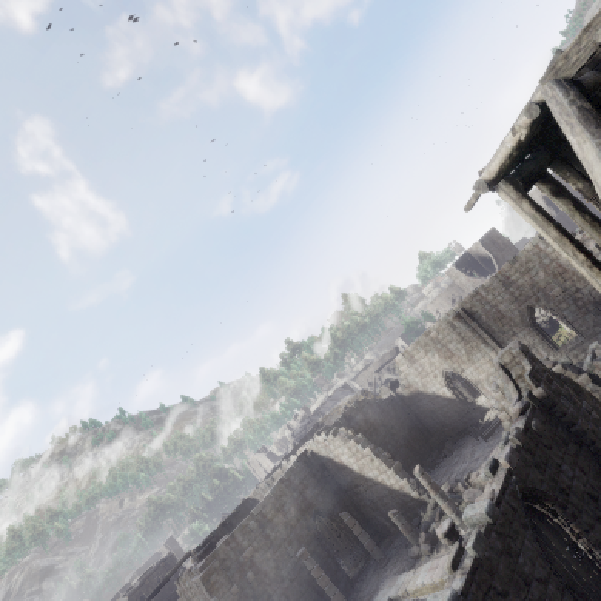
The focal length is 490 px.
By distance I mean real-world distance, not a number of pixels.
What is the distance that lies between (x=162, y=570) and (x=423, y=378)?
125 feet

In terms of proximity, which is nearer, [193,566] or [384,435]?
[193,566]

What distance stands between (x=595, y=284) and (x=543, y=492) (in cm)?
671

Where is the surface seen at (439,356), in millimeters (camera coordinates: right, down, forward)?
(10041, 3744, 36984)

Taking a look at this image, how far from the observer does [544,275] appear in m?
30.1

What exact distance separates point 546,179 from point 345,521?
23989 millimetres

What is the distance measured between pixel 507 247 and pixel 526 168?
55.0 m

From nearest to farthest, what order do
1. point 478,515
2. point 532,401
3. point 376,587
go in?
1. point 478,515
2. point 532,401
3. point 376,587

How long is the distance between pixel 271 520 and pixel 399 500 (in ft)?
24.9

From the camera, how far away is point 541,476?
14601mm

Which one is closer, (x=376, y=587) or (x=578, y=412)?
(x=578, y=412)

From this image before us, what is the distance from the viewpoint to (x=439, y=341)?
36.5 metres

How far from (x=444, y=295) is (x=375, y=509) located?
44572 millimetres

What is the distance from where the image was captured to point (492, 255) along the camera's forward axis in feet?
198

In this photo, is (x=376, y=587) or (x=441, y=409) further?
(x=441, y=409)

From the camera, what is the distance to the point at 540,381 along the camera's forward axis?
1665 centimetres

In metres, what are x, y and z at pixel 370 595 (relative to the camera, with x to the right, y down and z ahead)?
(3.58, 14.91, 28.31)

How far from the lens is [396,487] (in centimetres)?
3100

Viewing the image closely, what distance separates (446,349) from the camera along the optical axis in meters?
36.4

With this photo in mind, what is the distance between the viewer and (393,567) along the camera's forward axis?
28.7 meters

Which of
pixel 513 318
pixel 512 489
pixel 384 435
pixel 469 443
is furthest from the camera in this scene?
pixel 384 435

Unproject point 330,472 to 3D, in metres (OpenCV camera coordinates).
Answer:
(1.93, 10.85, 34.34)

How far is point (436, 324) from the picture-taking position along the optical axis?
3591cm
